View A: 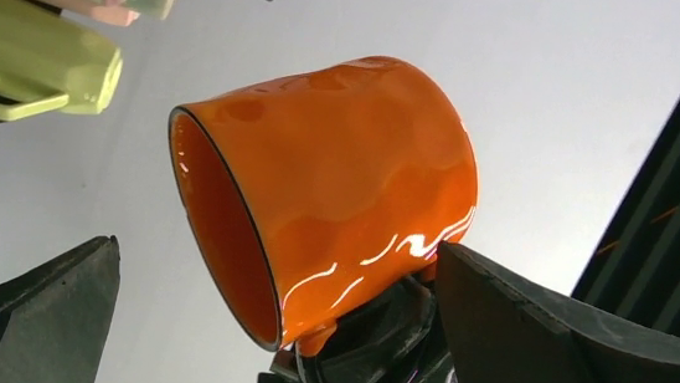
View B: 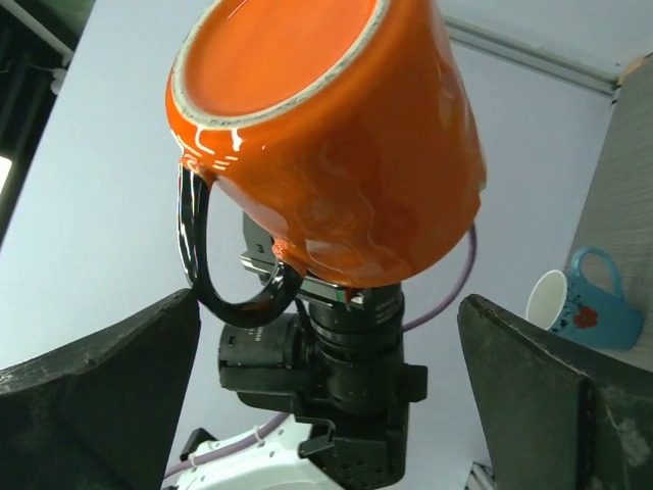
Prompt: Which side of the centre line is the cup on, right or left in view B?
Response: right

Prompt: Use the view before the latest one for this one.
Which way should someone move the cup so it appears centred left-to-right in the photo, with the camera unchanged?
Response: right

